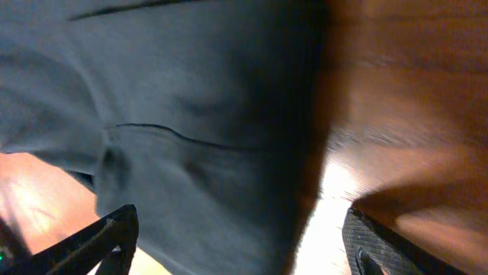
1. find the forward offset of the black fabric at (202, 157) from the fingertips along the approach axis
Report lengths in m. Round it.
0.03m
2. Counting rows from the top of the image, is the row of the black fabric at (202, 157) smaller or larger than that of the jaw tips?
smaller
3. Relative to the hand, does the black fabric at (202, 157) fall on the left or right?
left
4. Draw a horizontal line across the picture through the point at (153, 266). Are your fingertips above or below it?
above
